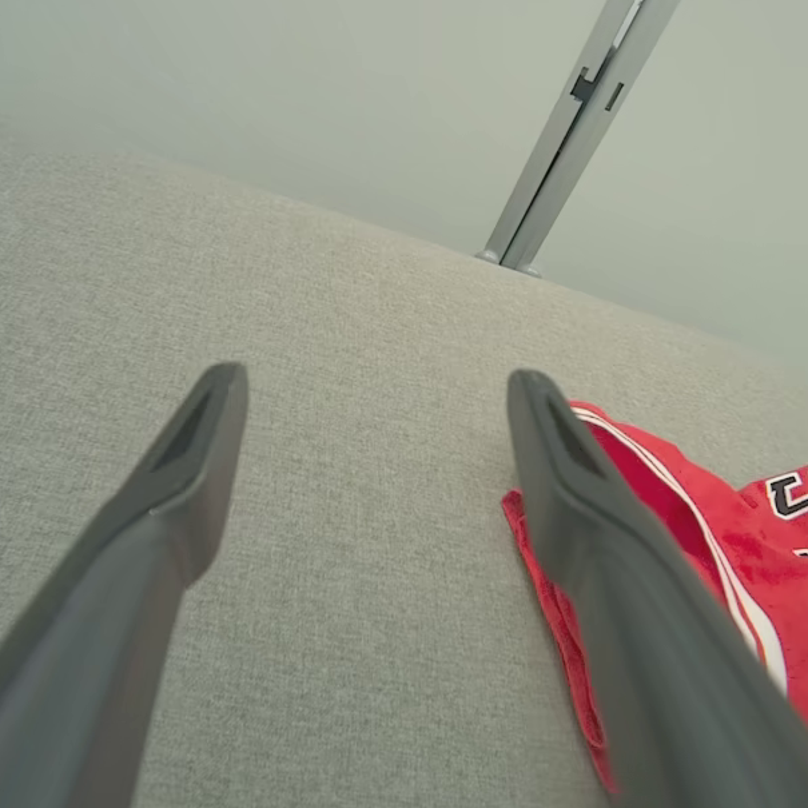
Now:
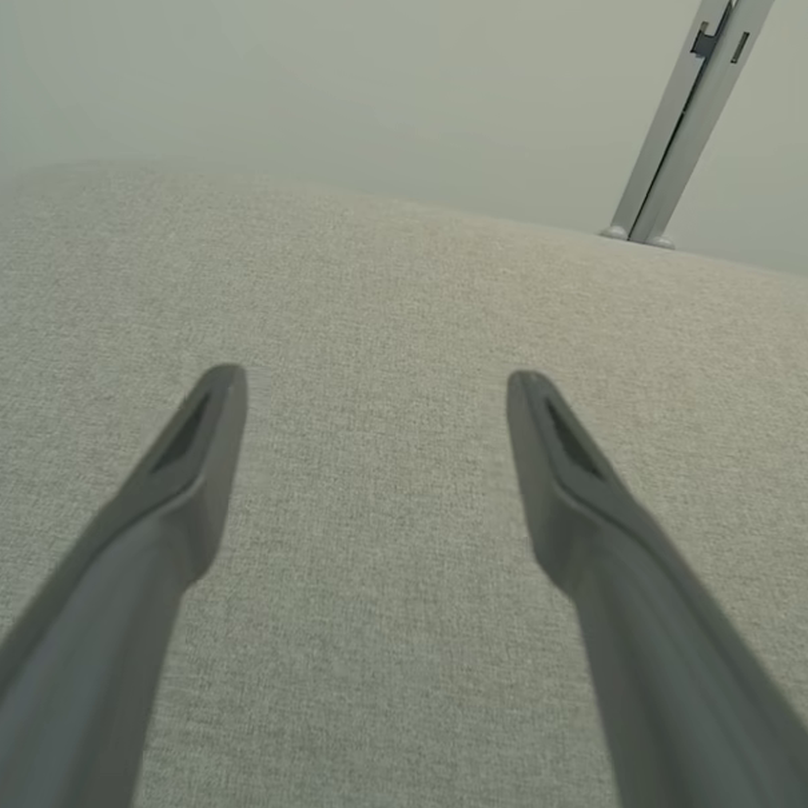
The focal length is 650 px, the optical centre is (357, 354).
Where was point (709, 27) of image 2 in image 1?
[589, 73]
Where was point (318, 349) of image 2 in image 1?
[150, 330]
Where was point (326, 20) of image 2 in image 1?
[221, 4]
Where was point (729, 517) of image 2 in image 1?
hidden
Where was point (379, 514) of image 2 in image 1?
hidden
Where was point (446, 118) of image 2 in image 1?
[335, 122]
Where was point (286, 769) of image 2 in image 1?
hidden
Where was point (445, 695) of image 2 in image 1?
[228, 705]
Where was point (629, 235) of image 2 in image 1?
[501, 260]
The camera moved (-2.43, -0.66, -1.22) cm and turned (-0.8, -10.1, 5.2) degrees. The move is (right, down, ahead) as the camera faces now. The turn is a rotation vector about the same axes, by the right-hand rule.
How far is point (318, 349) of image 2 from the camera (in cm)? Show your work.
Match in image 1: (150, 330)
Lens distortion: small
Corrected for the turn = (150, 330) rotated by (0.8, 10.1, -5.2) degrees = (269, 335)
Shift in x = 269 - 318 = -49 px
Pixels from centre = 269 - 357 = -88 px
Depth = (focal length * move right - pixels from centre * move ahead) / shift = (650 * (-2.43) - (-88) * (-1.22)) / (-49) = (-1579.5 - 107.36) / (-49) = -1686.86 / (-49) = 34.4 cm
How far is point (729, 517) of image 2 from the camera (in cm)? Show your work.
Match in image 1: hidden, so can't triangulate
Depth by eye ≈ 29.0 cm
